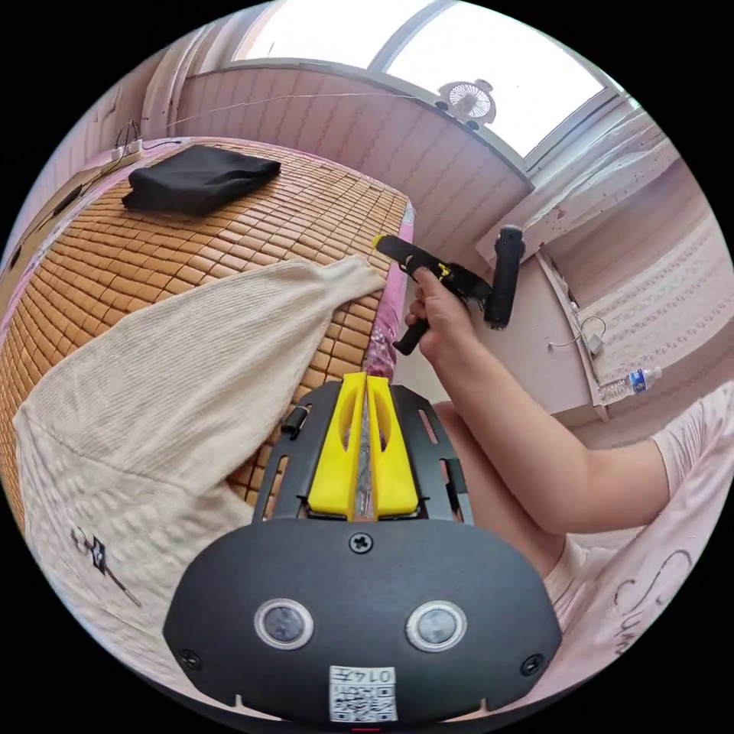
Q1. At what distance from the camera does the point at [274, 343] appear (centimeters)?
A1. approximately 23.8 centimeters

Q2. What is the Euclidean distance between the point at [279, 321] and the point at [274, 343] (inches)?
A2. approximately 1.3 inches

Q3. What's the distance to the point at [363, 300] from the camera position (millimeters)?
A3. approximately 326 millimeters

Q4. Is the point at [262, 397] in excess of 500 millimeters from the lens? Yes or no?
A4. no

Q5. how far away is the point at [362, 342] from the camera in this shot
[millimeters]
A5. approximately 297 millimeters

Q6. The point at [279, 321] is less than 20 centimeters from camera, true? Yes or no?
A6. no

